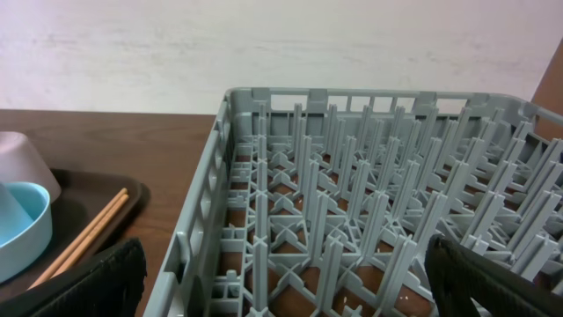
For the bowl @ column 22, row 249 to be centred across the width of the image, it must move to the right.
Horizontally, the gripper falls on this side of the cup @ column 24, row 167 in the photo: right
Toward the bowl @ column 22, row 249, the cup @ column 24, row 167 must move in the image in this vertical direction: down.
